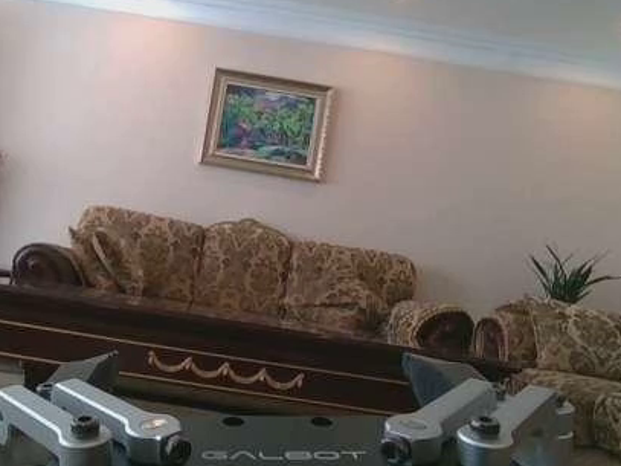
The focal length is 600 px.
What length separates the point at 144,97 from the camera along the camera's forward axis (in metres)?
3.767

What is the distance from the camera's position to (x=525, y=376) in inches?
87.02

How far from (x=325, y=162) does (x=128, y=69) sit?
1418 millimetres

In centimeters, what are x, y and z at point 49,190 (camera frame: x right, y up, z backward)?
(-165.6, 27.2, -362.1)

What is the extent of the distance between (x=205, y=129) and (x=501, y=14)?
77.24 inches

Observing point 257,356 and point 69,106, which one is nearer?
point 257,356

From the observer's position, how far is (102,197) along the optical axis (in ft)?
12.041

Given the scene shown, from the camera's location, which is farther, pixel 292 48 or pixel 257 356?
pixel 292 48

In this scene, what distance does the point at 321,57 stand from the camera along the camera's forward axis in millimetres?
3966

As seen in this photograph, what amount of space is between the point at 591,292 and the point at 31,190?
11.924ft

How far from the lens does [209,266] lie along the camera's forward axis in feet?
11.314

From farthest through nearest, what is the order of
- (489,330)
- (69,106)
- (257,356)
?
(69,106) > (489,330) > (257,356)

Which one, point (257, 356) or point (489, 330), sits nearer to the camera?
point (257, 356)

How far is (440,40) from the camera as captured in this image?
4073 millimetres

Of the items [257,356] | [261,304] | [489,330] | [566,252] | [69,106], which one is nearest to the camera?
[257,356]

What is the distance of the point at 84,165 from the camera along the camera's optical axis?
144.51 inches

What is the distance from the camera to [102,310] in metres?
1.635

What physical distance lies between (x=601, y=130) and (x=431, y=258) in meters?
1.456

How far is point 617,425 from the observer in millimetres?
1890

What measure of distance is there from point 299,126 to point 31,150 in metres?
1.736

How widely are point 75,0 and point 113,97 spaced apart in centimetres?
70.5

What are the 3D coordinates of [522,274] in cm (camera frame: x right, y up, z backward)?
(133.4, -26.1, -399.4)

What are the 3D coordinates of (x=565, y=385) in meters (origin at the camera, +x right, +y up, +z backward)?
(0.832, -0.504, -2.086)
